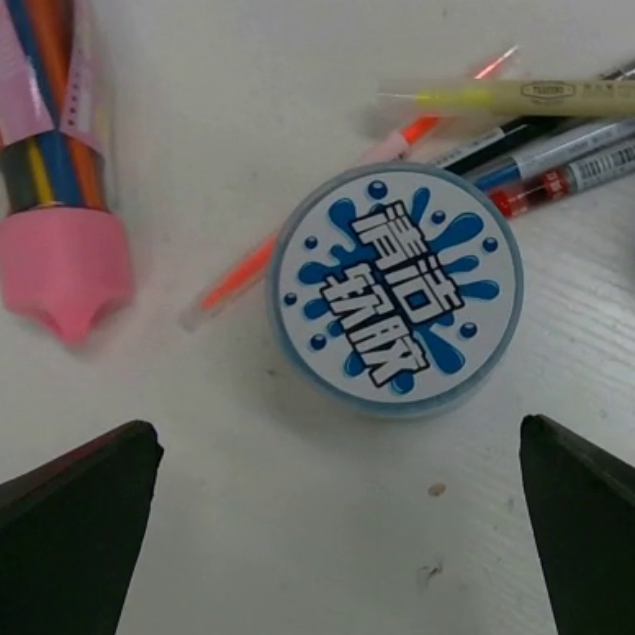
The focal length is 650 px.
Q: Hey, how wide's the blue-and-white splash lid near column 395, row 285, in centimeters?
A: 6.3 centimeters
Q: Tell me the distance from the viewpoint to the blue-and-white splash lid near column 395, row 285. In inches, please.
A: 6.2 inches
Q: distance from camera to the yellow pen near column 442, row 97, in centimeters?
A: 21.9 centimeters
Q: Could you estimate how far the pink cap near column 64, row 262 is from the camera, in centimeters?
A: 20.9 centimeters
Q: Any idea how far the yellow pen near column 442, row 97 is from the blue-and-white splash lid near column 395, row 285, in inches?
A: 3.7 inches
